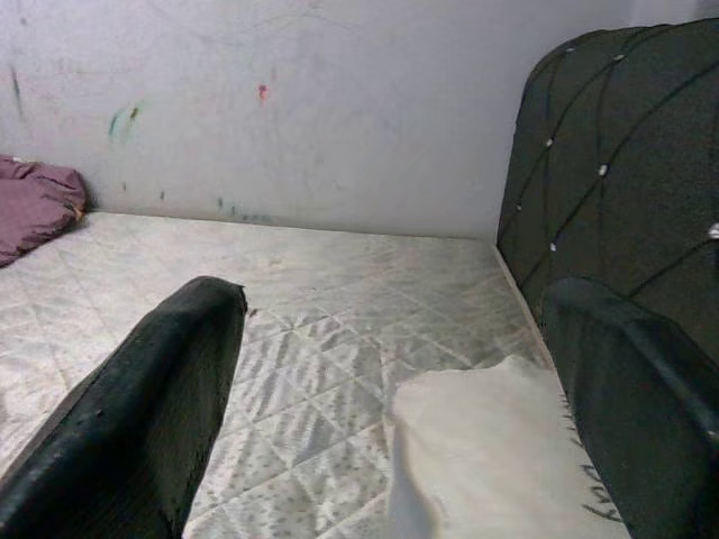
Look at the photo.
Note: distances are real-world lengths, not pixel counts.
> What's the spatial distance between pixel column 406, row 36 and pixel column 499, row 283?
65.6 centimetres
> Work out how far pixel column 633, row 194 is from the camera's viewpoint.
62.8 centimetres
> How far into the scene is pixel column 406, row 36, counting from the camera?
115.0 centimetres
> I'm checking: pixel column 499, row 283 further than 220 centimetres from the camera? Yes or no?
No
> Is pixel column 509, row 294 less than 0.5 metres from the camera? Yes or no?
No
